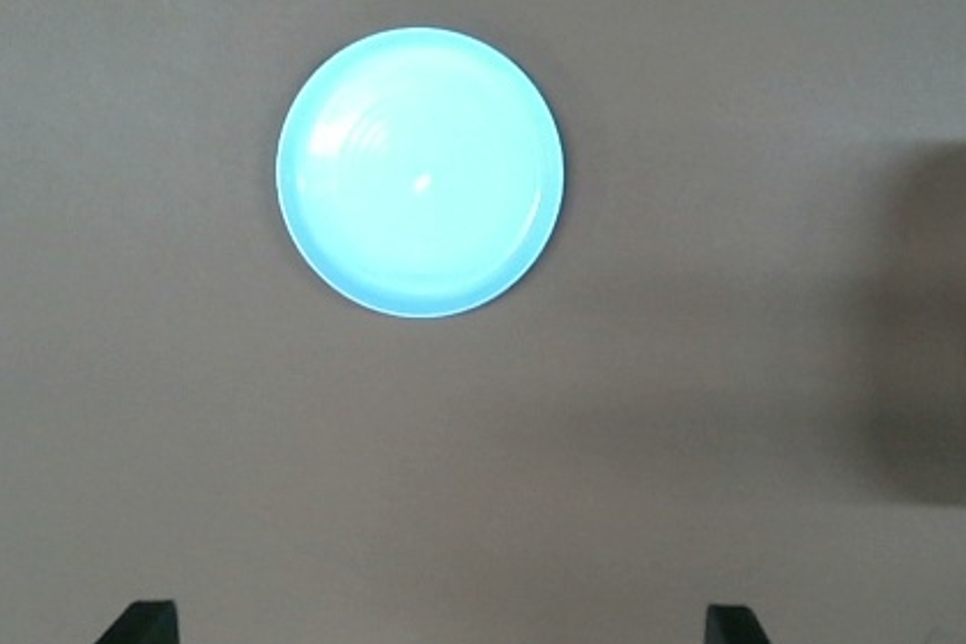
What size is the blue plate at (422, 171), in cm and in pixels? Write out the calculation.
Actual size ~ 19.0 cm
Edges: (279, 137), (560, 207)
Size in pixels = sqrt((560 - 279)**2 + (207 - 137)**2) = 290 px
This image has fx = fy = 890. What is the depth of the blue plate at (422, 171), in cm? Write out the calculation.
Distance from the camera = focal length * actual size / size in pixels = 890 * 19.0 / 290 = 58.3 cm
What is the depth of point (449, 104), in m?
0.585
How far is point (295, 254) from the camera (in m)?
0.604
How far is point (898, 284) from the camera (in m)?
0.620
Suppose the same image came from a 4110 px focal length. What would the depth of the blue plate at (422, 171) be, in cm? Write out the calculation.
Distance from the camera = focal length * actual size / size in pixels = 4110 * 19.0 / 290 = 269.3 cm
